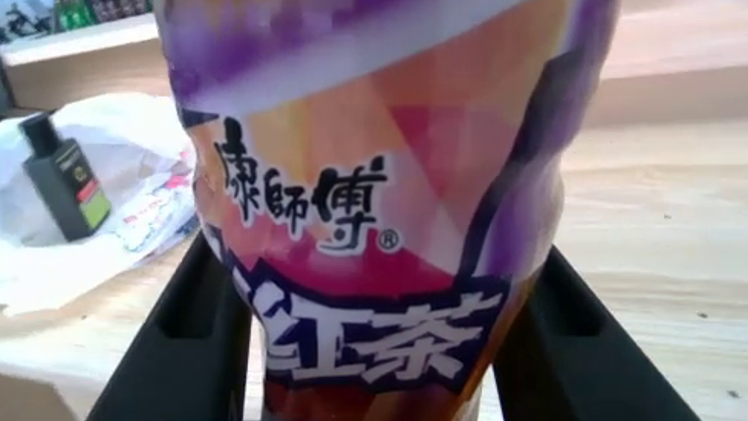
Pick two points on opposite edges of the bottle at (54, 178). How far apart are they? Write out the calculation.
Real span: about 6.2 cm
Endpoints: (35, 189), (86, 162)
Span in the image = sqrt((86 - 35)^2 + (189 - 162)^2) = 58 px
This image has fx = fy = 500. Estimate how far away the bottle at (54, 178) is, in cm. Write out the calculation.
Distance = focal length * real span / span in the image = 500 * 6.2 / 58 = 53.4 cm
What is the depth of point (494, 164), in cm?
6.1
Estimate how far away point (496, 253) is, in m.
0.070
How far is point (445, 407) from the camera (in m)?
0.086
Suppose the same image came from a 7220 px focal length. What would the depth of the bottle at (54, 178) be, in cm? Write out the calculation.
Distance = focal length * real span / span in the image = 7220 * 6.2 / 58 = 771.8 cm
